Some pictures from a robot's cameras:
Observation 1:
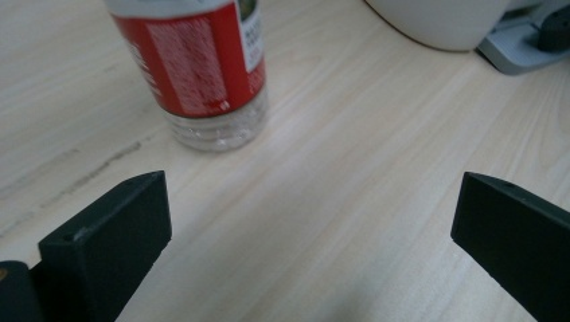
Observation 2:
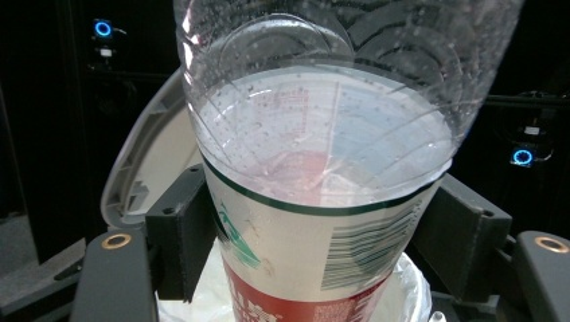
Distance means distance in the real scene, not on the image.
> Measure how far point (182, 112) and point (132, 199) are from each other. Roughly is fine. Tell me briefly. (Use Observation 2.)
3 in
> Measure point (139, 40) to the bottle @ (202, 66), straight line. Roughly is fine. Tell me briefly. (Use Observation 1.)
Somewhere around 1 in.
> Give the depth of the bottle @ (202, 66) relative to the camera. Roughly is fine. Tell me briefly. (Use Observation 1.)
The bottle @ (202, 66) sits about 5 in away.
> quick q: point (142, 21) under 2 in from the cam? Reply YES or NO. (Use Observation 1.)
NO
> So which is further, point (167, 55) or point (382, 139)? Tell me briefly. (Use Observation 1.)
Point (382, 139).
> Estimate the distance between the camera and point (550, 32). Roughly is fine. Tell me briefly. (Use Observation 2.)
Close to 40 in.
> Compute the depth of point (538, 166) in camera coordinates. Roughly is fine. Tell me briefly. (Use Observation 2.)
About 46 in.
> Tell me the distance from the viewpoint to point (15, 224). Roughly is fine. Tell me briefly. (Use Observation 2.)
It's about 77 in away.
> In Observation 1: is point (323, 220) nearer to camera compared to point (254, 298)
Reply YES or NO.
NO
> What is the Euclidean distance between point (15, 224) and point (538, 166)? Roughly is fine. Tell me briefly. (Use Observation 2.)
They're about 117 in apart.
